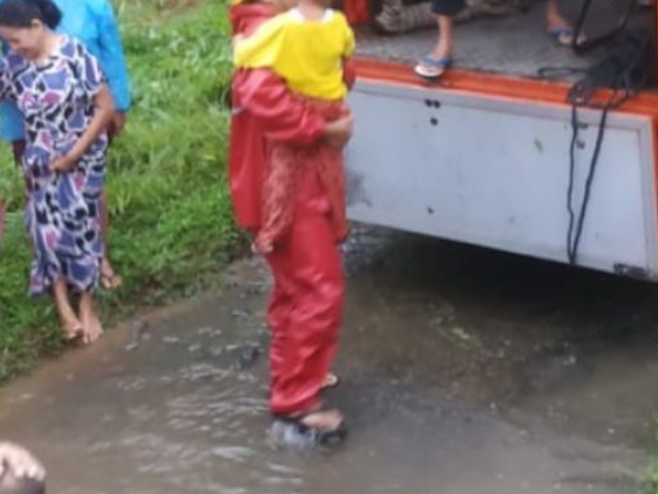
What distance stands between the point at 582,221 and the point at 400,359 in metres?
0.84

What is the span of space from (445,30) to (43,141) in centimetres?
146

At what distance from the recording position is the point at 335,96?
512 cm

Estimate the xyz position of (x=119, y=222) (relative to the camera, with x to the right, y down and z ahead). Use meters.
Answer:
(-0.86, -0.10, 7.04)

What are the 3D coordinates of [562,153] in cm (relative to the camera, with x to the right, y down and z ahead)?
(78, -31, 564)

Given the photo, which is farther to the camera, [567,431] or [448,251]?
[448,251]

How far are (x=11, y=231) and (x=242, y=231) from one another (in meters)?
0.93

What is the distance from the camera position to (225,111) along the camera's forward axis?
8.01 meters

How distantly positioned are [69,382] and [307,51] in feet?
5.53

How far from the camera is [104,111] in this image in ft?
19.1

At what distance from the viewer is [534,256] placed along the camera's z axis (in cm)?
604

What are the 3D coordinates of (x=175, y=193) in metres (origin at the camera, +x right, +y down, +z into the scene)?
(-0.65, -0.23, 7.23)

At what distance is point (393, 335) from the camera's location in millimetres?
6181

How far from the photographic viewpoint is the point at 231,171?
5.35m

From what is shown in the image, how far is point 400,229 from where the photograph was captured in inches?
247

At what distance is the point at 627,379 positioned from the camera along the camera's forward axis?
5717mm

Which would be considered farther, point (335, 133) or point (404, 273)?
point (404, 273)

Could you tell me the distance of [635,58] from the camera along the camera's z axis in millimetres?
5721

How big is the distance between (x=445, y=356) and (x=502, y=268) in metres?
0.80

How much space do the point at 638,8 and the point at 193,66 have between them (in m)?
2.65
